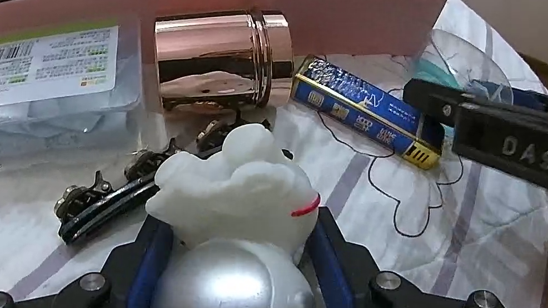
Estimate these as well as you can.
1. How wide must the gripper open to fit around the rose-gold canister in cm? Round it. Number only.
5
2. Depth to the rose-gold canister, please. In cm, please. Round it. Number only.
12
